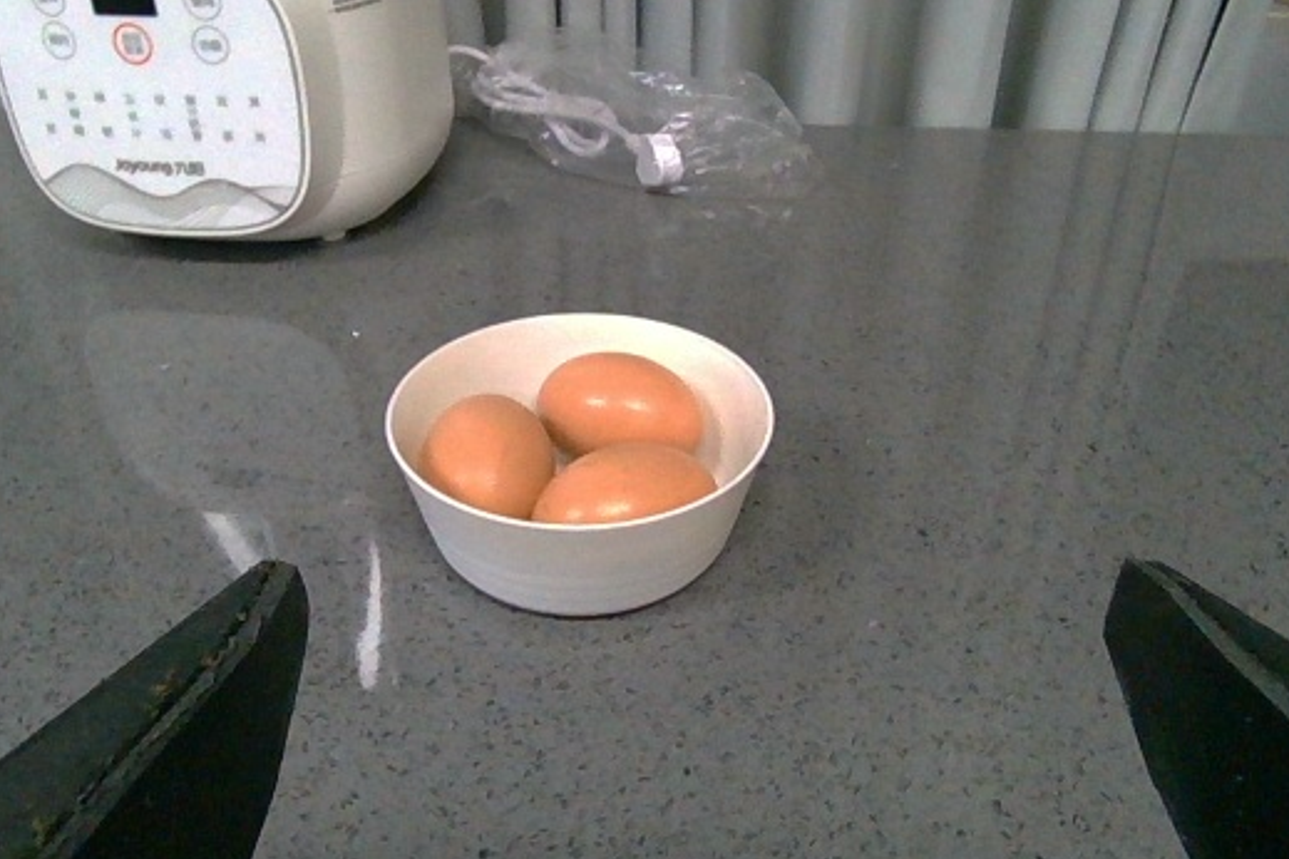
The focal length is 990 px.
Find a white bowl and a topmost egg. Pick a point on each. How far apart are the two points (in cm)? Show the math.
White bowl: at (542, 567), depth ≈ 27.3 cm
Topmost egg: at (609, 398), depth ≈ 32.8 cm
Gap across the image ≈ 4.9 cm
Depth gap = 32.8 − 27.3 = 5.5 cm
Distance = √(gap across the image² + depth gap²) = √(4.9² + 5.5²) = 7.4 cm
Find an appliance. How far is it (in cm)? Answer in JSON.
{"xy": [212, 1], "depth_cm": 42.8}
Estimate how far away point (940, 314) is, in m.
0.46
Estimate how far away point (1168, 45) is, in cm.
68.7
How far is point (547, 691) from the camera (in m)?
0.27
